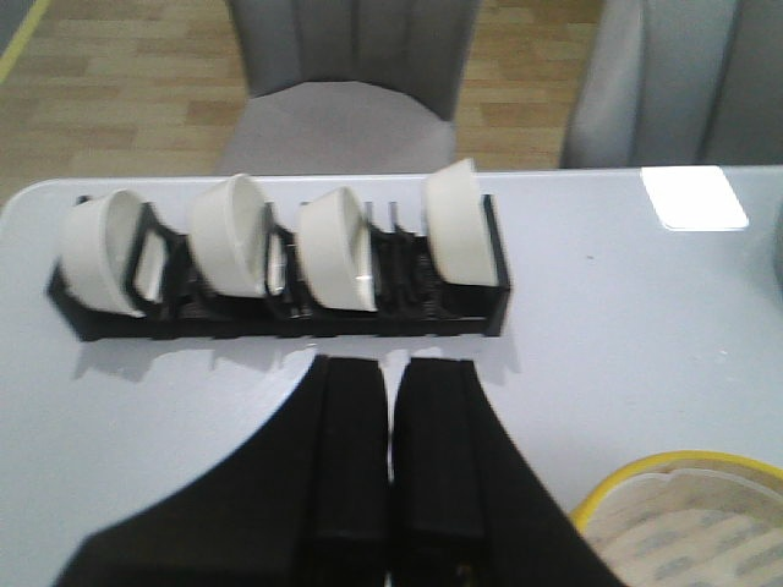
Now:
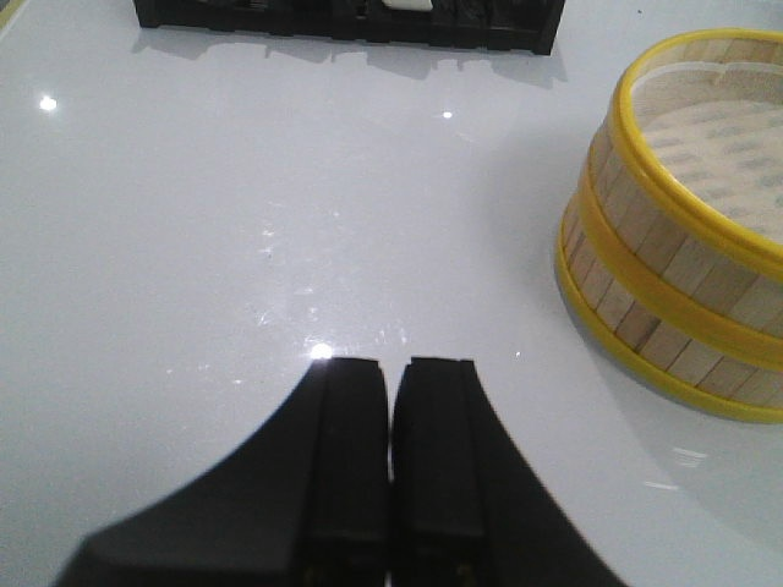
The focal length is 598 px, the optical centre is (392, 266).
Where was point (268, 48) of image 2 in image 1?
[214, 353]
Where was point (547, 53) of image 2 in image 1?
[498, 334]
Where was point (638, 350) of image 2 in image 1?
out of view
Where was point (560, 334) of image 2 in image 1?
out of view
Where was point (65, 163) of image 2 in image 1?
out of view
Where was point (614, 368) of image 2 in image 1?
out of view
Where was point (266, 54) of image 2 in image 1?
[213, 362]
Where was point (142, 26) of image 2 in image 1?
[82, 340]
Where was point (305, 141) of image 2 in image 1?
hidden
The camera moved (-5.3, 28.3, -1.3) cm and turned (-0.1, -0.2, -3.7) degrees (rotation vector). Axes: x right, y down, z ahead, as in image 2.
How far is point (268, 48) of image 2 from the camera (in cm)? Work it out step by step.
In image 1: (214, 353)
Lens distortion: small
Corrected for the turn = (214, 353) rotated by (0.1, 0.2, 3.7) degrees = (211, 340)
Shift in y = 340 - 48 = 292 px
Pixels from centre = 340 - 266 = 74 px
Depth = (focal length * move down - pixels from centre * move ahead) / shift = (598 * 28.3 - 74 * (-1.3)) / 292 = (16923.4 - (-96.2)) / 292 = 17019.6 / 292 = 58.3 cm
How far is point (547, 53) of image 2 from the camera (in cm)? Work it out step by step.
In image 1: (498, 334)
Lens distortion: small
Corrected for the turn = (498, 334) rotated by (0.1, 0.2, 3.7) degrees = (496, 340)
Shift in y = 340 - 53 = 287 px
Pixels from centre = 340 - 266 = 74 px
Depth = (focal length * move down - pixels from centre * move ahead) / shift = (598 * 28.3 - 74 * (-1.3)) / 287 = (16923.4 - (-96.2)) / 287 = 17019.6 / 287 = 59.3 cm
